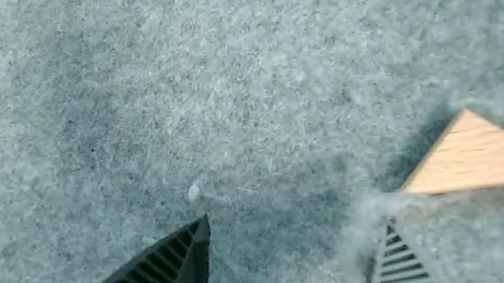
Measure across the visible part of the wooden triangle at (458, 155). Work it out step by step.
True size: about 2.1 cm
Edges: (453, 118), (463, 189)
Apparent size = sqrt((463 - 453)^2 + (189 - 118)^2) = 72 px
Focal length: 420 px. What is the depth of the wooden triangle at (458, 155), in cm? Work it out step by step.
Depth = focal length * true size / apparent size = 420 * 2.1 / 72 = 12.2 cm
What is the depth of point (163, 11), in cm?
17.1
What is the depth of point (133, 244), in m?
0.155
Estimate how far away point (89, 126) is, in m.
0.170
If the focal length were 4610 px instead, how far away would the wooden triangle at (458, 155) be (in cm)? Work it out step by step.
Depth = focal length * true size / apparent size = 4610 * 2.1 / 72 = 134.5 cm
